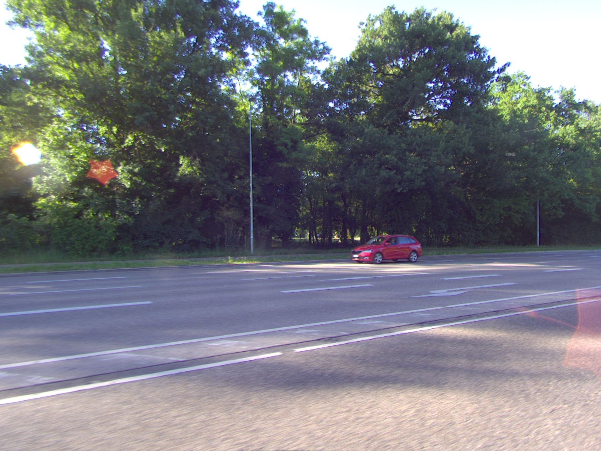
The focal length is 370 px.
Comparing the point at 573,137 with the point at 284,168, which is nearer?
the point at 284,168

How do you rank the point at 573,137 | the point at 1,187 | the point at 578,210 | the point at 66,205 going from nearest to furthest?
1. the point at 66,205
2. the point at 1,187
3. the point at 573,137
4. the point at 578,210

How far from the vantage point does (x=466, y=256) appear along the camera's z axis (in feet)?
75.8

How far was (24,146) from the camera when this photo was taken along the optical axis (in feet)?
88.9

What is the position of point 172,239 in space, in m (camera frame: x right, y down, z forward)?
(-8.05, 0.82, 23.08)

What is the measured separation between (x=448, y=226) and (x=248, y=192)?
69.5ft

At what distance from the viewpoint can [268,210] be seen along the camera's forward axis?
1026 inches

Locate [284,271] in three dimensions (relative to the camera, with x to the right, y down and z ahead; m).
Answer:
(-0.63, 1.68, 14.08)

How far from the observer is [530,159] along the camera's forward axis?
22.2m

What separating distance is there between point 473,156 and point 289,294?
26.6 meters

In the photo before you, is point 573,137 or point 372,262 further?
point 573,137

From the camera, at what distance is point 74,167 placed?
21.1 m

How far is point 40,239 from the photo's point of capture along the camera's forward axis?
854 inches

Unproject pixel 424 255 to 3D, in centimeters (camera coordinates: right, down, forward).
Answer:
(687, 159, 2079)

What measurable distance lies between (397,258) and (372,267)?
249 inches

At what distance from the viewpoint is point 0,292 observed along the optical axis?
8.80m

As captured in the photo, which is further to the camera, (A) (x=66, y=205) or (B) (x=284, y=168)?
(B) (x=284, y=168)

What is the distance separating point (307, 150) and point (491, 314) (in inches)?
760

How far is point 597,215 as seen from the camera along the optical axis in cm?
4894

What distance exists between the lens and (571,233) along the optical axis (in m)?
43.0

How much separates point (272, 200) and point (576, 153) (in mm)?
31526

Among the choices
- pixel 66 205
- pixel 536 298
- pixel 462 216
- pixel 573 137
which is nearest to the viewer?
pixel 536 298

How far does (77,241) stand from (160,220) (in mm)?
4627
